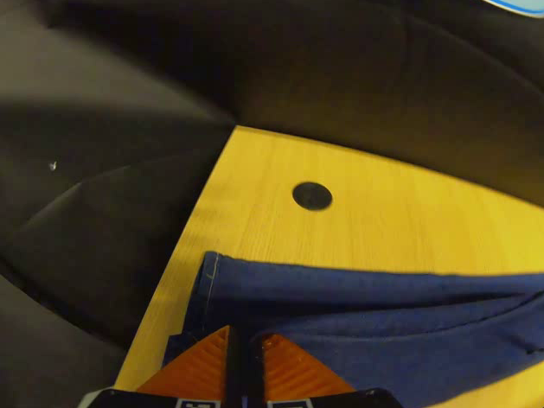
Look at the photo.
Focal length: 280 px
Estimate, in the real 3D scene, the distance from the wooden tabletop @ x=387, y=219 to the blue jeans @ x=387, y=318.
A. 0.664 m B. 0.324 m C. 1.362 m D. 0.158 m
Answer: D. 0.158 m
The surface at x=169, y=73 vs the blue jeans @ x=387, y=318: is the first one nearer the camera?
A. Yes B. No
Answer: B. No
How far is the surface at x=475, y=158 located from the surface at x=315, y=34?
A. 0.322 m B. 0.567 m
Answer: A. 0.322 m
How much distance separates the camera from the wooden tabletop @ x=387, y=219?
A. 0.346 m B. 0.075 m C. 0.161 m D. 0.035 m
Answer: A. 0.346 m
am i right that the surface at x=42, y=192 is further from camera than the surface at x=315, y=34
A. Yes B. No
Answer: A. Yes
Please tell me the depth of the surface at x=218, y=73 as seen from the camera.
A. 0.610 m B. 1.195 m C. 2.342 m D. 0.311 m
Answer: D. 0.311 m
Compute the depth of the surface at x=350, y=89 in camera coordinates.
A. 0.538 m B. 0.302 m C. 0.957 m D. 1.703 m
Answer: B. 0.302 m
